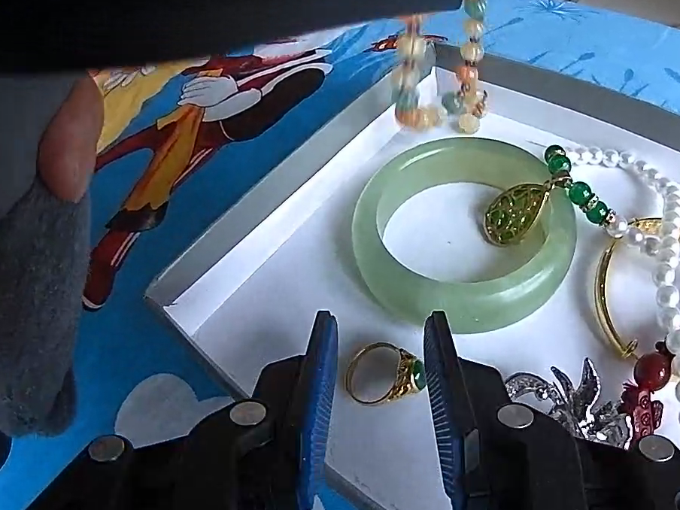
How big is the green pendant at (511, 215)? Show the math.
Real span: about 2.6 cm
Endpoints: (491, 242), (535, 184)
Span in pixels = sqrt((535 - 491)^2 + (242 - 184)^2) = 73 px
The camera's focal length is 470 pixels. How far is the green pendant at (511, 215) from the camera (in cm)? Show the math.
Depth = focal length * real span / span in pixels = 470 * 2.6 / 73 = 16.7 cm
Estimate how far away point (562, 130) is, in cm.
19.3
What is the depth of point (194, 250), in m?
0.15
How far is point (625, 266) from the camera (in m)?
0.15
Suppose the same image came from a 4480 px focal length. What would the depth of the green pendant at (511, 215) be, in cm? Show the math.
Depth = focal length * real span / span in pixels = 4480 * 2.6 / 73 = 159.6 cm
